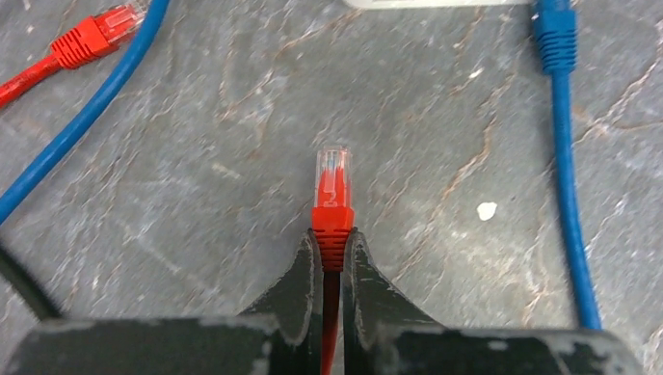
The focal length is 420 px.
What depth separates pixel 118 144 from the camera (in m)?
0.171

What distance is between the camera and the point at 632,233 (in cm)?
15.5

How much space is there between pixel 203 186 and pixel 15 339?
0.093m

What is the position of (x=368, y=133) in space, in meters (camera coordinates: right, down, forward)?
(0.015, -0.021, 0.166)

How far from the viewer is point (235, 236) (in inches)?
6.41

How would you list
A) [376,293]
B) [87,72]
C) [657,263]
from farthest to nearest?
[87,72]
[657,263]
[376,293]

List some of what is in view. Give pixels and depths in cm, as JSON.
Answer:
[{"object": "red plug", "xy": [332, 185], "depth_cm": 14.2}, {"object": "blue plug", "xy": [553, 16], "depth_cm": 15.3}]

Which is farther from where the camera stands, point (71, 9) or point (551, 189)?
point (71, 9)

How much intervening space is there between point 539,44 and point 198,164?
14.1cm

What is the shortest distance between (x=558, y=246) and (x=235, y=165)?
0.421 feet

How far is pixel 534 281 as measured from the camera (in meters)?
0.154

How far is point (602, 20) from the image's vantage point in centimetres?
16.7

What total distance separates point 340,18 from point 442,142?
66mm

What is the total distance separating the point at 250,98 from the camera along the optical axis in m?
0.170

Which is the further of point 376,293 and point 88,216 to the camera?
point 88,216

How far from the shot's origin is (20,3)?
182 millimetres

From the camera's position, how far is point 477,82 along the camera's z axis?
0.545 feet

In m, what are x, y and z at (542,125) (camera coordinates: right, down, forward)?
(0.083, -0.024, 0.162)
